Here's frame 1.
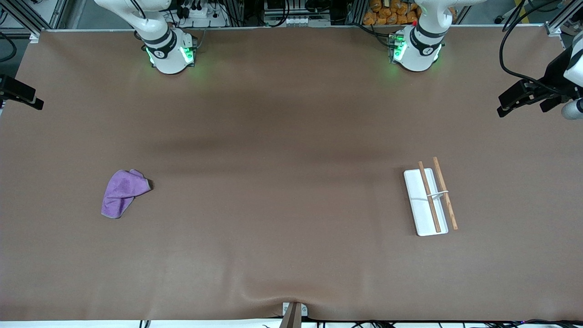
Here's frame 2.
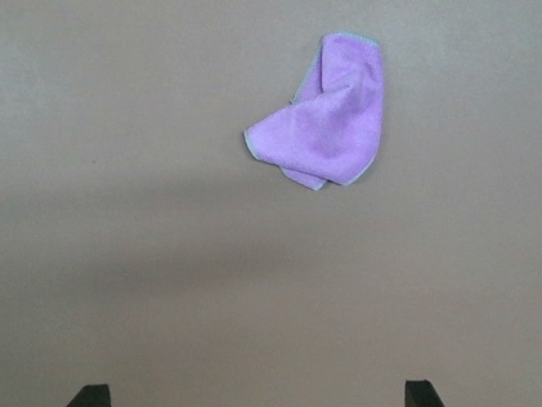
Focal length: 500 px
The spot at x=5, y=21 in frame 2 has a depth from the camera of 62.0 cm.
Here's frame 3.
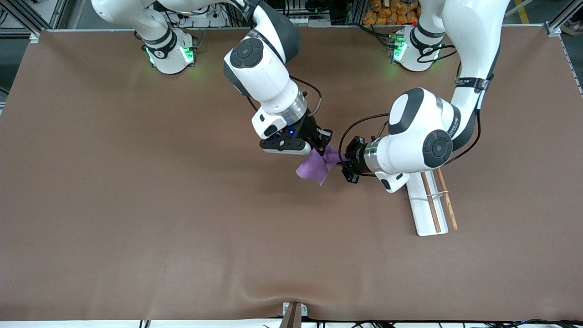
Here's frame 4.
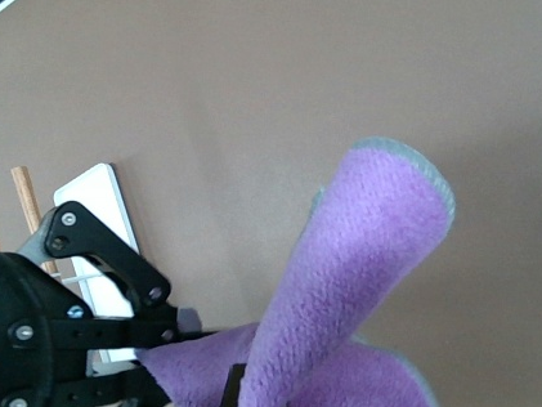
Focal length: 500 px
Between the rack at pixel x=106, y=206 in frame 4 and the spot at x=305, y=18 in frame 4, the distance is 31.7 cm.
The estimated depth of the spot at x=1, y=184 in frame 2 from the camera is 66.4 cm.
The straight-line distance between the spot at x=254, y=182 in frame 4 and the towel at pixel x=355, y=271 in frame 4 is 36.4 cm.
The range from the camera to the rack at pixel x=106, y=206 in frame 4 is 59.8 cm.
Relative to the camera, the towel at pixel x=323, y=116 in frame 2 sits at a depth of 58.7 cm.
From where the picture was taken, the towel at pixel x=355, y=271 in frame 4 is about 14.2 cm away.
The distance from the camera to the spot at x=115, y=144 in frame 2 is 64.3 cm.
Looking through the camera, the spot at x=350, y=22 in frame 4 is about 44.2 cm away.
